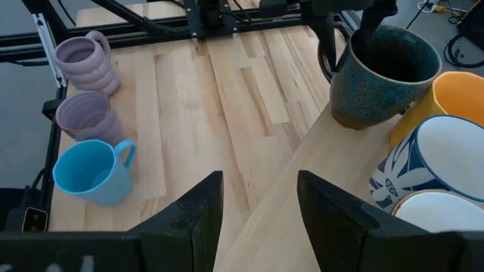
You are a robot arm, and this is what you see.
Q: how far is the board located at (x=321, y=162) off the gripper centerline, left or right?
a. 9.7 cm to the left
b. 9.7 cm to the right
A: b
Q: Project the fingertip-to-board located at (x=321, y=162) vector onto the approach axis: how long is it?
a. 28.4 cm
b. 19.6 cm
A: b
